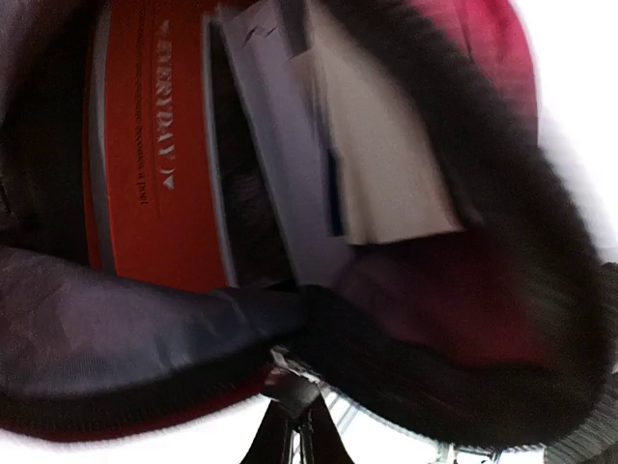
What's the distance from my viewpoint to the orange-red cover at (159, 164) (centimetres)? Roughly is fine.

12cm

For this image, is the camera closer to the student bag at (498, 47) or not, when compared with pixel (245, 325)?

no

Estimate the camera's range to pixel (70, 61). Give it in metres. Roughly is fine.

0.10m

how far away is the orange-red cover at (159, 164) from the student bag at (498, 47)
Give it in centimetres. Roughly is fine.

22cm

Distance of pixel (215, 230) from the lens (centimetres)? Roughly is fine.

14cm

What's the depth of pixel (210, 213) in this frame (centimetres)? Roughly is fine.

14cm

